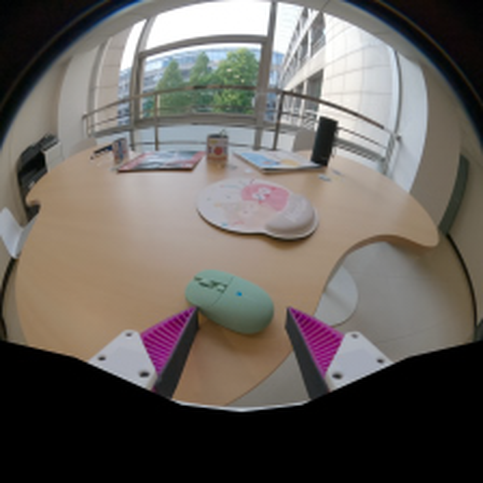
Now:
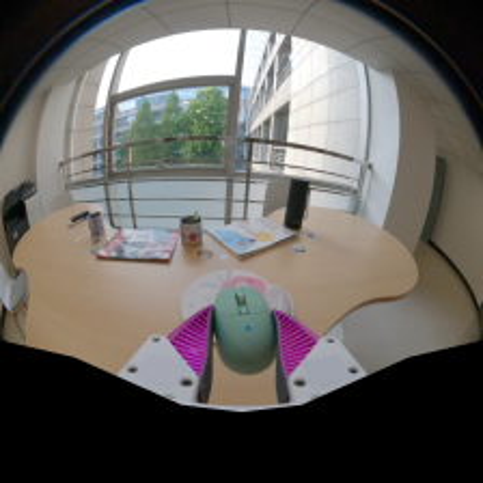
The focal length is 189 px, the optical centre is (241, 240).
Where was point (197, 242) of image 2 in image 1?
[222, 157]
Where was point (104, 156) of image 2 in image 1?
[130, 104]
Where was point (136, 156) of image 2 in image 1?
[164, 102]
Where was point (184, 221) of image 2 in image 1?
[210, 136]
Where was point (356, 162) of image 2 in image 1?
[386, 131]
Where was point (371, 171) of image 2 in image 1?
[400, 143]
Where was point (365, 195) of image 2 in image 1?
[393, 164]
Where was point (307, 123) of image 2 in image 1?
[339, 91]
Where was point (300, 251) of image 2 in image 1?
[326, 179]
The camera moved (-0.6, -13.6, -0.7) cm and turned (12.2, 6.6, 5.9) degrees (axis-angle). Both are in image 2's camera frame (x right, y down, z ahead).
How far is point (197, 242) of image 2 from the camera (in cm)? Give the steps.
Same point in image 1: (222, 157)
Lens distortion: too large to triangulate
Depth ≈ 59.3 cm
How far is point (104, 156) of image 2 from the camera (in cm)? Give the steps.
Same point in image 1: (130, 104)
Lens distortion: too large to triangulate
Depth ≈ 162.8 cm
